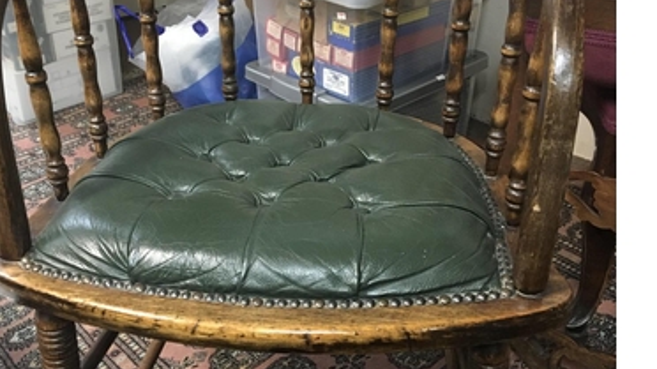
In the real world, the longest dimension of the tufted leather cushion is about 1.2 ft.
